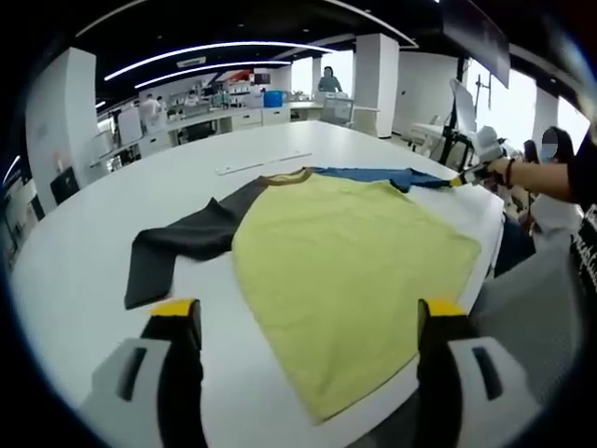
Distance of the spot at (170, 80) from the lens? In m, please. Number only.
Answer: 4.027
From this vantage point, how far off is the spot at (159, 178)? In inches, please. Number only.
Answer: 19.7
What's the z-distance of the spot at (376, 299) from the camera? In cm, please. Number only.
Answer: 21.0
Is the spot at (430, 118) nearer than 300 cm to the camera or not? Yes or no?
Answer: no
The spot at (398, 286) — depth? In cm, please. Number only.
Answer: 22.3
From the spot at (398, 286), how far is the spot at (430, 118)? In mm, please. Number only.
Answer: 5113
